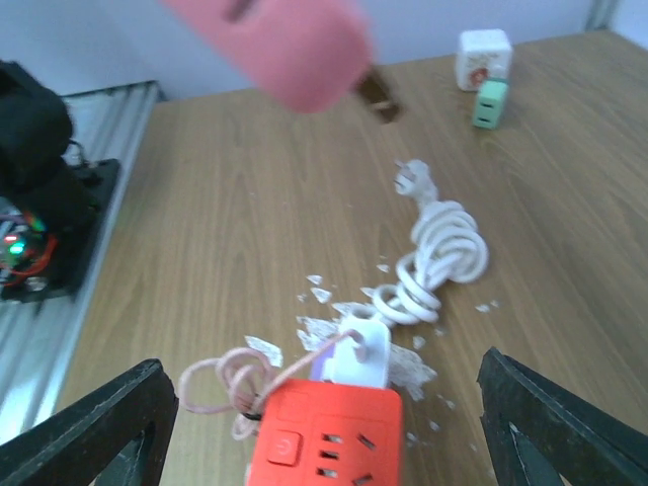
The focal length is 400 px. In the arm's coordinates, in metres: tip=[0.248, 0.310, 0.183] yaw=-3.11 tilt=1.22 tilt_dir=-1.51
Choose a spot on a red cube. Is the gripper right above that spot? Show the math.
Red cube: pixel (329, 441)
Spot straight below the gripper: (343, 470)
Error right in the image ~ -0.006 m
Error up in the image ~ 0.011 m
Image right, in the arm's axes = (cos(yaw), sin(yaw)) = (cos(-3.11), sin(-3.11)) = (-1.000, -0.032)
Image up, in the arm's axes = (-sin(yaw), cos(yaw)) = (0.032, -1.000)
Move = error right * image right + error up * image up = -0.006 * (-1.000, -0.032) + 0.011 * (0.032, -1.000) = (0.006, -0.011) m
New position = tip + move = (0.248, 0.310) + (0.006, -0.011) = (0.254, 0.299) m
Distance to move = sqrt(0.006**2 + (-0.011)**2) = 0.013 m
Lined up (within 0.02 m)? 0.013 < 0.02, so yes
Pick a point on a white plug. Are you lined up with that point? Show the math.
White plug: pixel (367, 348)
Spot straight below the gripper: (343, 470)
Error right in the image ~ 0.013 m
Error up in the image ~ 0.062 m
Image right, in the arm's axes = (cos(yaw), sin(yaw)) = (cos(-3.11), sin(-3.11)) = (-1.000, -0.032)
Image up, in the arm's axes = (-sin(yaw), cos(yaw)) = (0.032, -1.000)
Move = error right * image right + error up * image up = 0.013 * (-1.000, -0.032) + 0.062 * (0.032, -1.000) = (-0.011, -0.062) m
New position = tip + move = (0.248, 0.310) + (-0.011, -0.062) = (0.237, 0.248) m
Distance to move = sqrt((-0.011)**2 + (-0.062)**2) = 0.063 m
Lined up (within 0.02 m)? 0.063 >= 0.02, so no
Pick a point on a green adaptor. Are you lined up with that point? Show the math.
Green adaptor: pixel (491, 102)
Spot straight below the gripper: (343, 470)
Error right in the image ~ 0.171 m
Error up in the image ~ 0.368 m
Image right, in the arm's axes = (cos(yaw), sin(yaw)) = (cos(-3.11), sin(-3.11)) = (-1.000, -0.032)
Image up, in the arm's axes = (-sin(yaw), cos(yaw)) = (0.032, -1.000)
Move = error right * image right + error up * image up = 0.171 * (-1.000, -0.032) + 0.368 * (0.032, -1.000) = (-0.159, -0.373) m
New position = tip + move = (0.248, 0.310) + (-0.159, -0.373) = (0.089, -0.063) m
Distance to move = sqrt((-0.159)**2 + (-0.373)**2) = 0.405 m
Lined up (within 0.02 m)? 0.405 >= 0.02, so no
